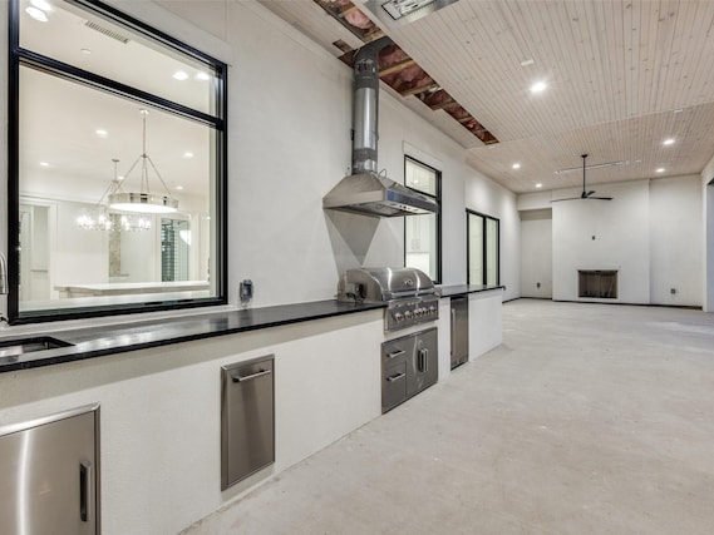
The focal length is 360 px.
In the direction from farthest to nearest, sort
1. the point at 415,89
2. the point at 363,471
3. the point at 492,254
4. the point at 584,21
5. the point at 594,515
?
the point at 492,254 → the point at 415,89 → the point at 584,21 → the point at 363,471 → the point at 594,515

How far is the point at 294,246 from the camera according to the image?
3.06 metres

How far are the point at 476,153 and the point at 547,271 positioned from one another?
6.05 meters

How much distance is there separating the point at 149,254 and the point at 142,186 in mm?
1629

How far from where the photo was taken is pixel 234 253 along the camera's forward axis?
259 cm

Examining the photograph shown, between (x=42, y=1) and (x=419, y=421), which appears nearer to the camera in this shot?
(x=42, y=1)

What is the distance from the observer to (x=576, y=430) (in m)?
2.66

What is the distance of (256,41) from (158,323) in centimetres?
219

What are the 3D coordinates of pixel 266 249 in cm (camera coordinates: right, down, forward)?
(-70, -14, 283)

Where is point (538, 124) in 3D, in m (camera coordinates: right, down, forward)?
(2.48, -1.95, 4.90)

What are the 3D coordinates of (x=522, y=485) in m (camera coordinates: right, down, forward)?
(0.93, 1.22, 2.01)

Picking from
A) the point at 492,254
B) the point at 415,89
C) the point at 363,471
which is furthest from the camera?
the point at 492,254

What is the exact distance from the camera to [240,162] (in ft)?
8.64

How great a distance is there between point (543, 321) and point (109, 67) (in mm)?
7913

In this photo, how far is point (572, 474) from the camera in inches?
82.9

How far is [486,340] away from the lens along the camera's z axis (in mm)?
4970

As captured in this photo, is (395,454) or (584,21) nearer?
(395,454)

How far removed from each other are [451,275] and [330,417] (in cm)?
365

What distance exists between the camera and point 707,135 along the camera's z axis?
20.5 ft

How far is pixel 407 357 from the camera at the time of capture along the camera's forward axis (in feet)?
10.7

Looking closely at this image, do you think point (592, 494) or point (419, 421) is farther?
point (419, 421)

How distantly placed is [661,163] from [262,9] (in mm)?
9262

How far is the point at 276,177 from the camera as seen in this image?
115 inches
